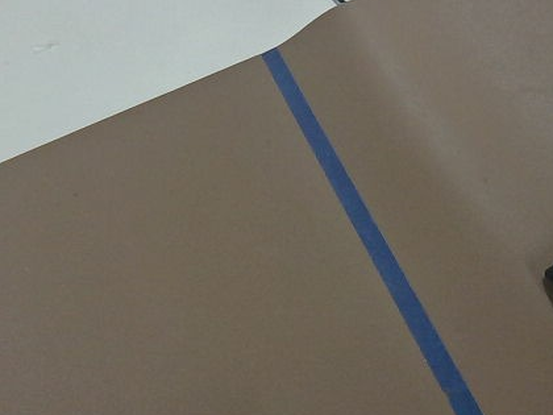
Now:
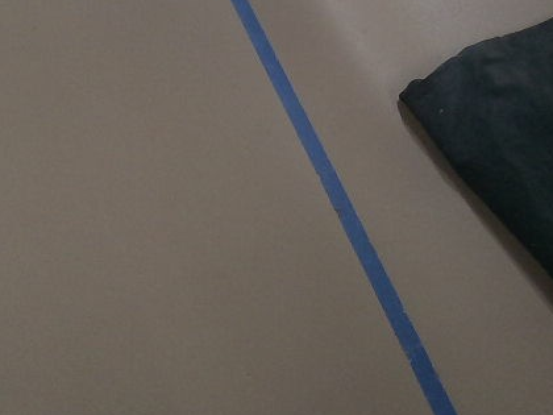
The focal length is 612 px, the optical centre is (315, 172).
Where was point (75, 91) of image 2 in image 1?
[124, 279]
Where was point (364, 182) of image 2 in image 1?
[510, 406]
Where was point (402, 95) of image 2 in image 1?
[550, 273]
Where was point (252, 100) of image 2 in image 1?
[346, 284]
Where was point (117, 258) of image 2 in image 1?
out of view
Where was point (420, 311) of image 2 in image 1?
out of view
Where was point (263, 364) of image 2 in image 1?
out of view
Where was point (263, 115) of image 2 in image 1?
[363, 305]
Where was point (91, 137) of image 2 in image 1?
[144, 344]
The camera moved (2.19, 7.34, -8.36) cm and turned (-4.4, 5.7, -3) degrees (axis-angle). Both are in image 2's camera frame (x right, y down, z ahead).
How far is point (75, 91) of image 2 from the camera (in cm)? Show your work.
Same point in image 1: (124, 279)
Lens distortion: small
With the camera's turn undone = (124, 279) rotated by (4.4, -5.7, 3) degrees = (53, 222)
Parallax in y = 222 - 91 = 131 px
Pixels from centre = 222 - 172 = 50 px
Depth = (focal length * move down - pixels from centre * move ahead) / parallax = (612 * 7.34 - 50 * (-8.36)) / 131 = (4492.08 - (-418)) / 131 = 4910.08 / 131 = 37.5 cm
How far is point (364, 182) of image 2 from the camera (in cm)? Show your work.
Same point in image 1: (510, 406)
Lens distortion: small
With the camera's turn undone = (510, 406) rotated by (4.4, -5.7, 3) degrees = (430, 356)
Parallax in y = 356 - 182 = 174 px
Pixels from centre = 356 - 172 = 184 px
Depth = (focal length * move down - pixels from centre * move ahead) / parallax = (612 * 7.34 - 184 * (-8.36)) / 174 = (4492.08 - (-1538.24)) / 174 = 6030.32 / 174 = 34.7 cm
